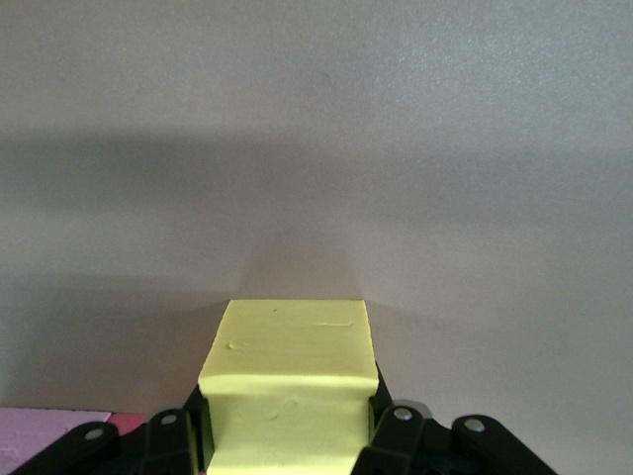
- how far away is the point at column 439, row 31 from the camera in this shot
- 14.5 centimeters
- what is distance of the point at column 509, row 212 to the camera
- 16.7 centimeters
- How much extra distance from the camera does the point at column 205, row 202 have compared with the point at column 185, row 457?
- 7.4 centimeters
